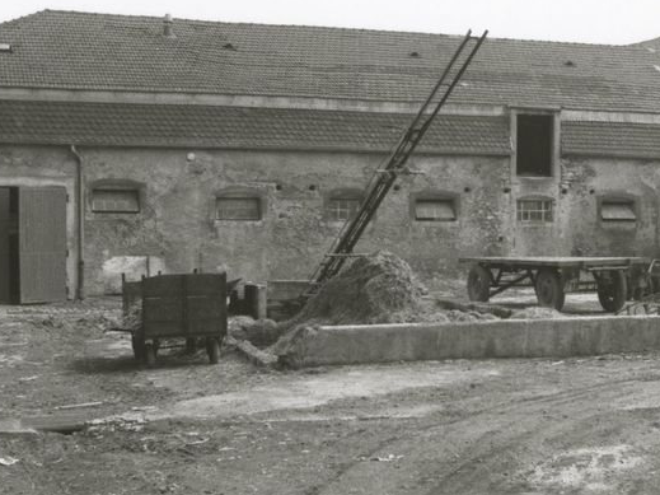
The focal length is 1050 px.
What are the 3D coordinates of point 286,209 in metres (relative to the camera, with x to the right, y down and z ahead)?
(-1.00, -0.91, 25.27)

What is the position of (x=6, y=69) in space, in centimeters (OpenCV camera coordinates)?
(-758, -422, 2594)

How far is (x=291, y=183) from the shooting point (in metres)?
25.3

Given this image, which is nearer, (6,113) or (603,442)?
(603,442)

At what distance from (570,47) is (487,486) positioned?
26.5m

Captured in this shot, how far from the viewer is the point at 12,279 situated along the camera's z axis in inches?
954

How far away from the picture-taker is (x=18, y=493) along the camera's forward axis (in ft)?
23.7

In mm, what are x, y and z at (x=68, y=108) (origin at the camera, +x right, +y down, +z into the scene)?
(-6002, -3212, 25199)

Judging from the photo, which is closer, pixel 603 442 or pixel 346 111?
pixel 603 442

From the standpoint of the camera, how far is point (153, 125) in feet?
82.6

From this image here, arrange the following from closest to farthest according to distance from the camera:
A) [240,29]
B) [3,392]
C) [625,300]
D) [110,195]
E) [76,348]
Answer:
[3,392] < [76,348] < [625,300] < [110,195] < [240,29]

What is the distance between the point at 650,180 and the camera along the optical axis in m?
27.2

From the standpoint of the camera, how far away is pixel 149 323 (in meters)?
12.9

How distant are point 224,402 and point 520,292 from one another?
45.8 feet

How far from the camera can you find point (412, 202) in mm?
25817

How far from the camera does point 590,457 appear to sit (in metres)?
7.65

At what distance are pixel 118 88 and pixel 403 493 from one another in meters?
20.4

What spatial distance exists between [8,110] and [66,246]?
346 cm

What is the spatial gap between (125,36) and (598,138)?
12776 mm

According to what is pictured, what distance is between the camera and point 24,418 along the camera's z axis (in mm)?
9873

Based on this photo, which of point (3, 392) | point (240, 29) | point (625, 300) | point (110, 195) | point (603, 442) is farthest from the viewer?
point (240, 29)

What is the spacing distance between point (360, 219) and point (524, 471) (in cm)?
1304
